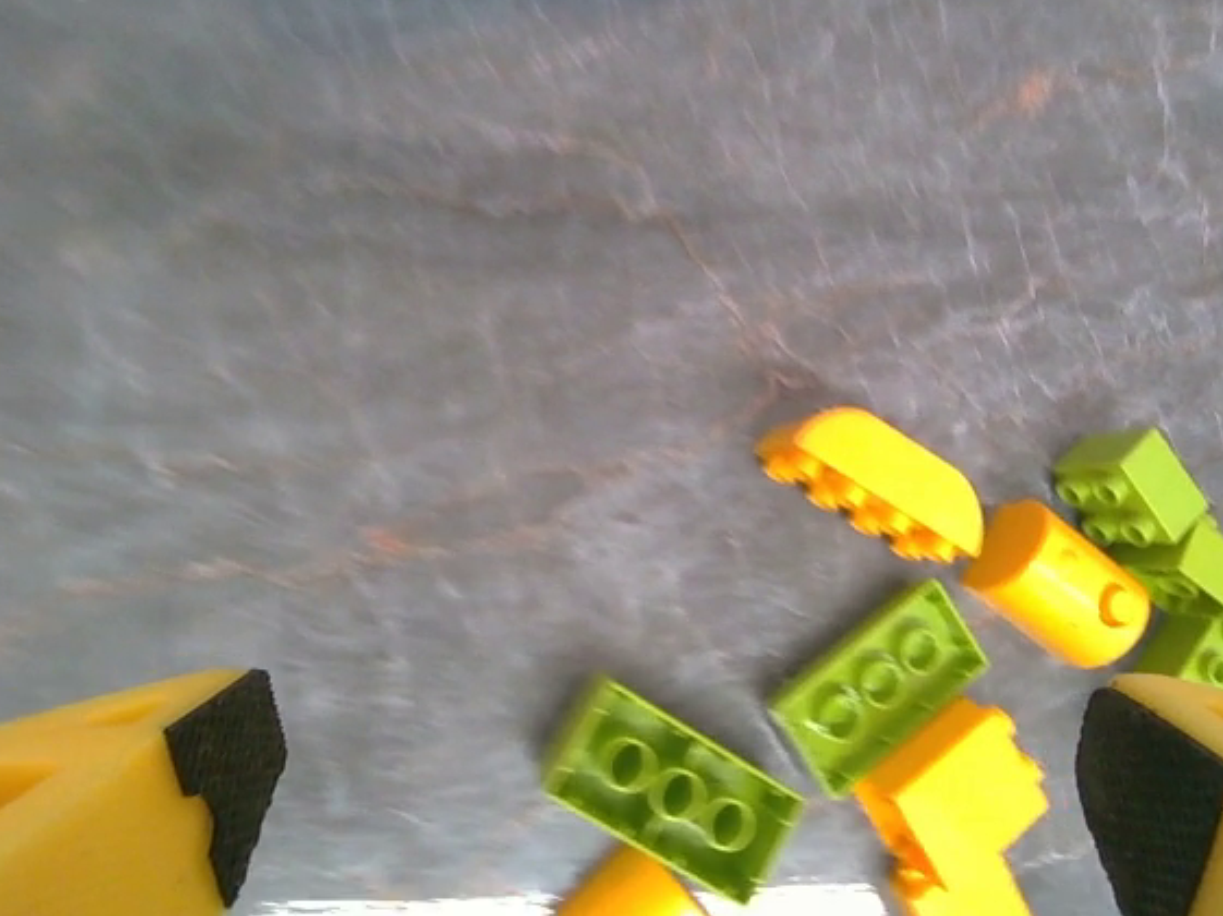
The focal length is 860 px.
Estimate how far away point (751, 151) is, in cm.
27.6
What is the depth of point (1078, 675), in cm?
28.3
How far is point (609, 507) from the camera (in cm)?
24.7
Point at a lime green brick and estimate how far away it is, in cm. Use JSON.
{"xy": [1132, 493], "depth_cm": 26.5}
